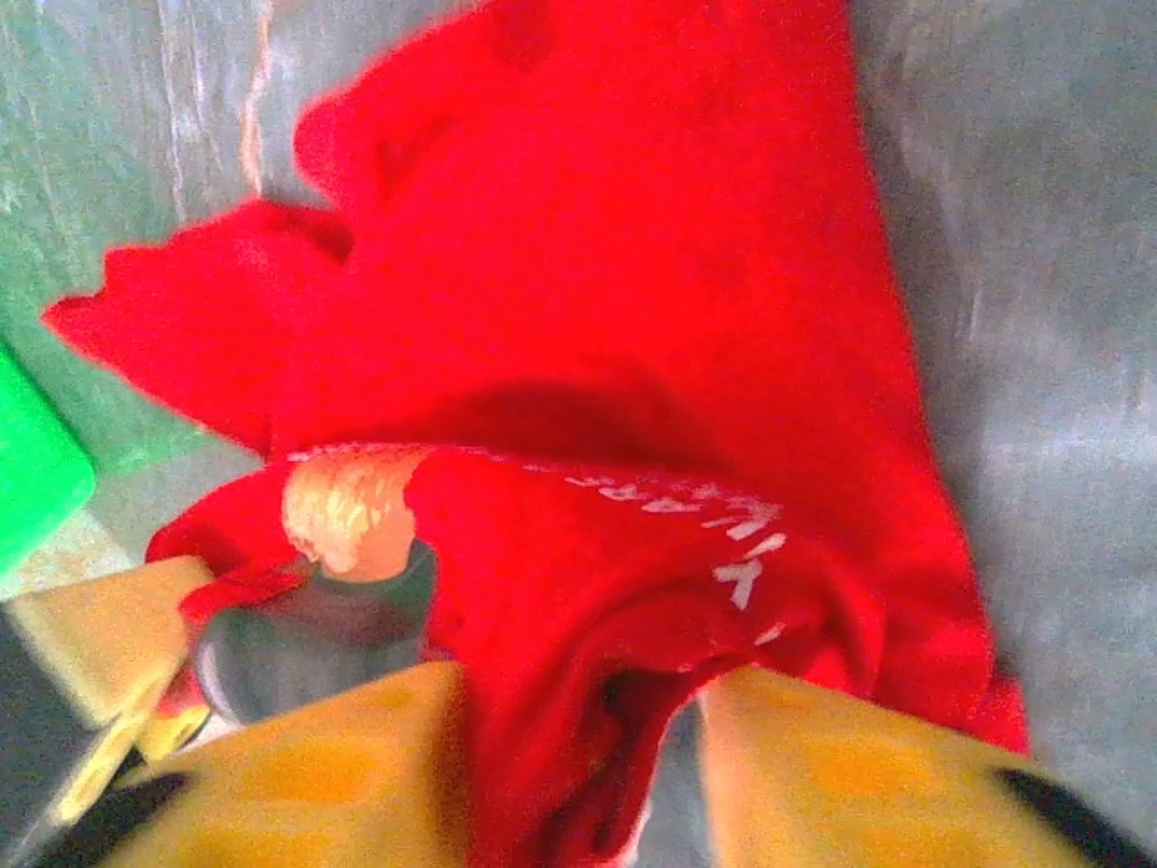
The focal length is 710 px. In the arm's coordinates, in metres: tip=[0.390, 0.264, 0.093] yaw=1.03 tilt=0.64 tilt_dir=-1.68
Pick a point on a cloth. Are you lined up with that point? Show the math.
Cloth: at (592, 275)
Spot straight below the gripper: (588, 694)
Gap right in the picture ≈ -0.029 m
Gap up in the picture ≈ 0.034 m
Picture right, in the arm's axes = (cos(yaw), sin(yaw)) = (cos(1.03), sin(1.03)) = (0.515, 0.857)
Picture up, in the arm's axes = (-sin(yaw), cos(yaw)) = (-0.857, 0.515)
Move = gap right × picture right + gap up × picture up = -0.029 × (0.515, 0.857) + 0.034 × (-0.857, 0.515) = (-0.044, -0.007) m
Target = tip + move = (0.390, 0.264) + (-0.044, -0.007) = (0.346, 0.257) m
Length of the move = √((-0.044)² + (-0.007)²) = 0.045 m
Lined up (within 0.02 m)? 0.045 ≥ 0.02, so no
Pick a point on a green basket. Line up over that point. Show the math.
Green basket: at (46, 471)
Spot straight below the gripper: (588, 694)
Gap right in the picture ≈ -0.388 m
Gap up in the picture ≈ -0.189 m (measured in the arm's xy plane; from this camera angle, the point appears above the landing spot)
Picture right, in the arm's axes = (cos(yaw), sin(yaw)) = (cos(1.03), sin(1.03)) = (0.515, 0.857)
Picture up, in the arm's axes = (-sin(yaw), cos(yaw)) = (-0.857, 0.515)
Move = gap right × picture right + gap up × picture up = -0.388 × (0.515, 0.857) + (-0.189) × (-0.857, 0.515) = (-0.038, -0.430) m
Target = tip + move = (0.390, 0.264) + (-0.038, -0.430) = (0.352, -0.166) m
Length of the move = √((-0.038)² + (-0.430)²) = 0.432 m
Already lined up (within 0.02 m)? 0.432 ≥ 0.02, so no
